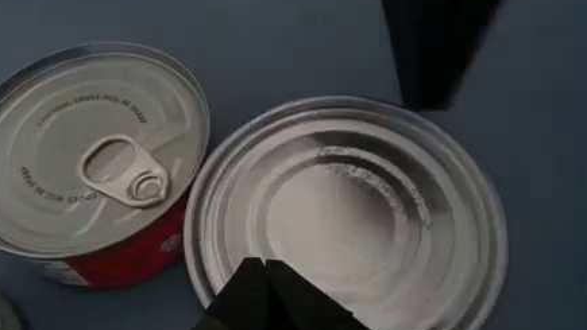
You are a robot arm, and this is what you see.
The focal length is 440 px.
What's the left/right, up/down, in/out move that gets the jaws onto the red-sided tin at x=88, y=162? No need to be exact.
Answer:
Estimate: 5 cm to the left, 2 cm up and 3 cm forward.
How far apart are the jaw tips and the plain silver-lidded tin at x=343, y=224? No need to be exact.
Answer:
Looks like 2 cm.
